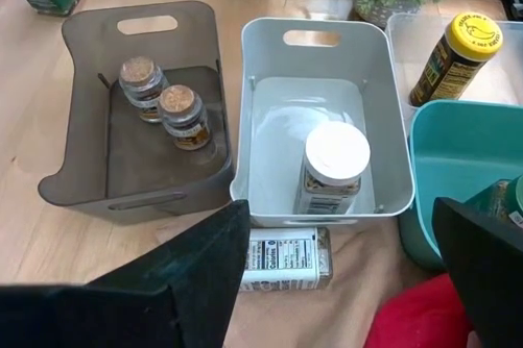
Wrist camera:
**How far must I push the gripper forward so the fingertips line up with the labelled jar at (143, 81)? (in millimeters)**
It's 217mm.

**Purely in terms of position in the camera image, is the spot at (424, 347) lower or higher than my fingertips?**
In the camera image, the spot at (424, 347) appears lower than the fingertips.

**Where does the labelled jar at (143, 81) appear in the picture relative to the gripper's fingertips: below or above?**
In the picture, the labelled jar at (143, 81) is above the gripper's fingertips.

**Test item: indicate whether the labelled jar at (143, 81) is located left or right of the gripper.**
Looks like left.

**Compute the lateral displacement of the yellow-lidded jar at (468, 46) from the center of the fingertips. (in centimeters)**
That's 13.1cm right.

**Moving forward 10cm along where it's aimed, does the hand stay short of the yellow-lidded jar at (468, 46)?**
Yes

